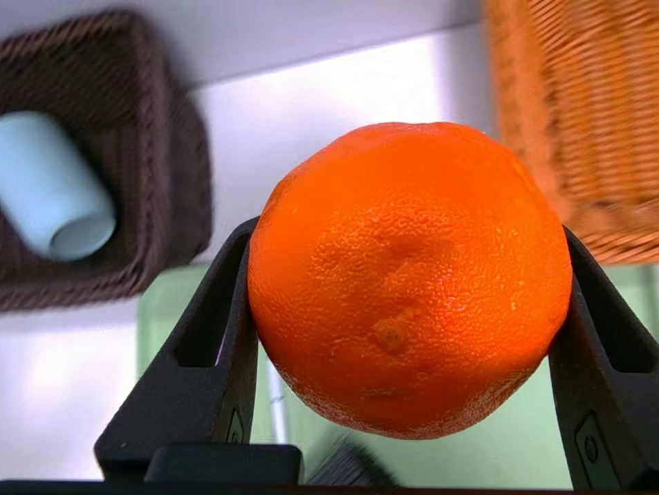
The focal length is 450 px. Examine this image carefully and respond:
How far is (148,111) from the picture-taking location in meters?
0.289

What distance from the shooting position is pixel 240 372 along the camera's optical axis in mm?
89

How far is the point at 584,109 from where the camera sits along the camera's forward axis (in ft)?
0.952

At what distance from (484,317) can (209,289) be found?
0.059 metres

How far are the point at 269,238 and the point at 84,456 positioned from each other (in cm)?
40.5

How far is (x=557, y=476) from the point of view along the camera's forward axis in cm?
26.8

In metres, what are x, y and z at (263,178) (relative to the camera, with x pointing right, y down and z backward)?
(-0.054, -0.058, -0.376)

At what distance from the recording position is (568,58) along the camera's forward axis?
0.970ft

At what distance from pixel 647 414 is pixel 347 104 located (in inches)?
12.92

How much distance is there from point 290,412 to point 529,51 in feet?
0.971

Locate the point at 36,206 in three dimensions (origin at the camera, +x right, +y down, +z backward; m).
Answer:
(-0.220, -0.031, -0.347)

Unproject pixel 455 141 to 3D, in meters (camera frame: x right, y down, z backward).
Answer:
(0.025, -0.020, -0.085)

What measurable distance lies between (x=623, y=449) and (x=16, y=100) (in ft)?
1.542

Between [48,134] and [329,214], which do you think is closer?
[329,214]

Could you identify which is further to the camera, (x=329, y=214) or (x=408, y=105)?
(x=408, y=105)

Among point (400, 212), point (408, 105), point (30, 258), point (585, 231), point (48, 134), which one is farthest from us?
point (30, 258)

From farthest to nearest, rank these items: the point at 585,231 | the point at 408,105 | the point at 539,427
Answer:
the point at 408,105, the point at 539,427, the point at 585,231

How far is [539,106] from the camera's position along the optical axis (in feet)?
0.943

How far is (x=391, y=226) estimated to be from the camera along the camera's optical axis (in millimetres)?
76

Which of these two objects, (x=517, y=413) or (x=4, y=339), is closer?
(x=517, y=413)

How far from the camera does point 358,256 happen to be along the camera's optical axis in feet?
0.254

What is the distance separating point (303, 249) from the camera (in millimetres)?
82

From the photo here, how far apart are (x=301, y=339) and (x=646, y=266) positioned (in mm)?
278
